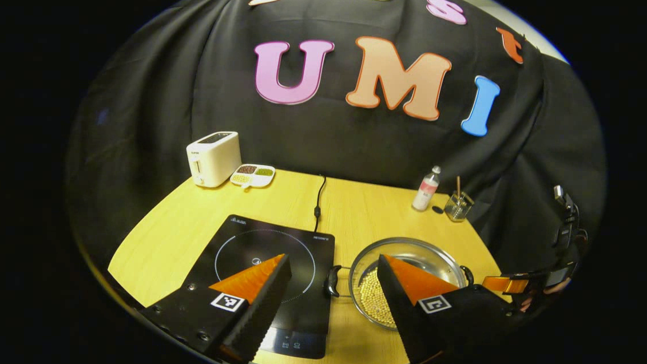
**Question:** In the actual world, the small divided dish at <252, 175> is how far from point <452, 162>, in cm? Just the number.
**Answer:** 86.0

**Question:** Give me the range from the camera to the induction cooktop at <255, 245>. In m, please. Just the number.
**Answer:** 0.345

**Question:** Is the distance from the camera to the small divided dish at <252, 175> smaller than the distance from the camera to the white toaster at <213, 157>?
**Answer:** No

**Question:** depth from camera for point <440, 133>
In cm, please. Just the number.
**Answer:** 61.4

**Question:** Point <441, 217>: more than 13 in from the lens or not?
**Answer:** Yes

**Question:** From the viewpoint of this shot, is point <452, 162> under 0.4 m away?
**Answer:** No

